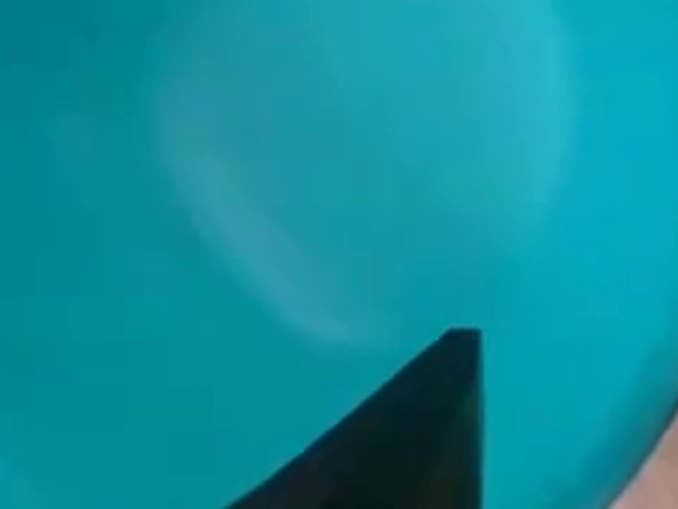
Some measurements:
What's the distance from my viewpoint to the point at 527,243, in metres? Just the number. 0.152
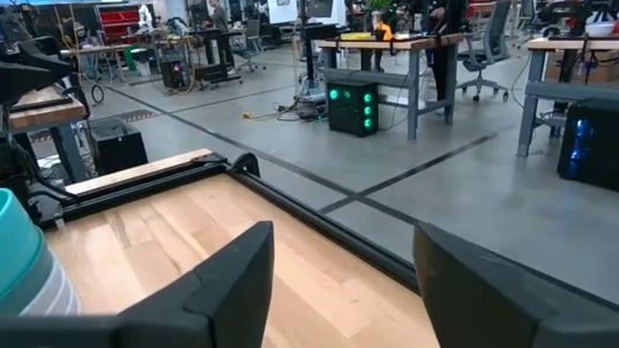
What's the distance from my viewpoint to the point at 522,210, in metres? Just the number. 2.359
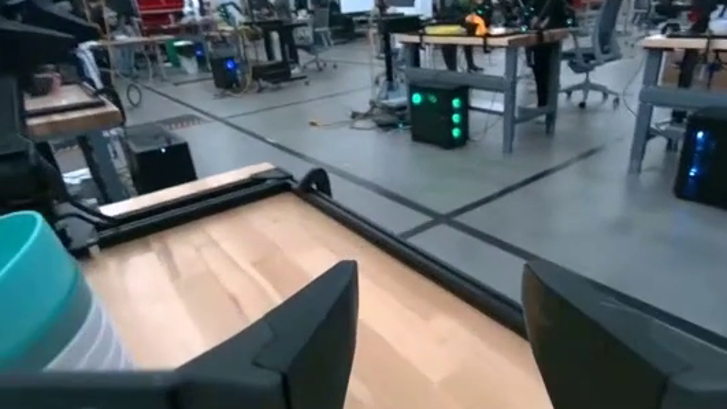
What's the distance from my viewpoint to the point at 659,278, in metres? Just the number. 1.921
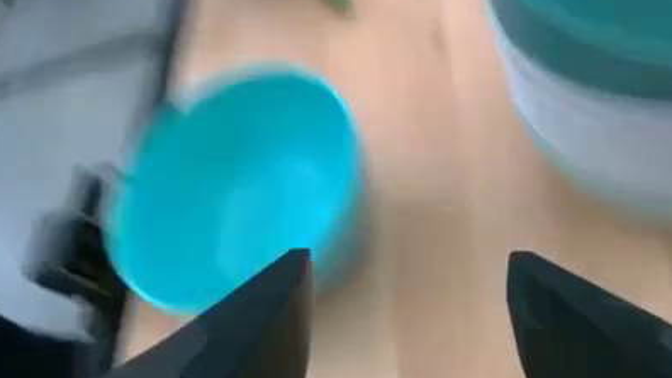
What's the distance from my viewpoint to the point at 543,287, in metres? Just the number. 0.087
